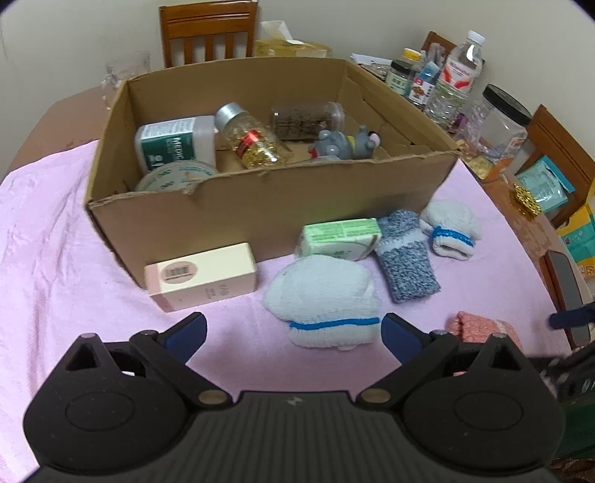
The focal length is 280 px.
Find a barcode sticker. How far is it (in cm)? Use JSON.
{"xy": [179, 272], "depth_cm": 17.6}
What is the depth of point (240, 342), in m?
0.19
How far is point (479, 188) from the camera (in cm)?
35.3
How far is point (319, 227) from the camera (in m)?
0.20
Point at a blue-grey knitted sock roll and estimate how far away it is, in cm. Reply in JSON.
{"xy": [407, 260], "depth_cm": 20.6}
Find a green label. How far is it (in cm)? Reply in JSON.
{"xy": [175, 143], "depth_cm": 23.4}
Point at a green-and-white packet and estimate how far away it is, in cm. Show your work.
Location: (340, 234)
Endpoints: (298, 245), (380, 237)
Size in pixels = √((380 - 298)² + (245 - 237)²) = 82 px
Physical size ≈ 6.6 cm
Depth = focal length × physical size / size in pixels = 280 × 6.6 / 82 = 22.5 cm
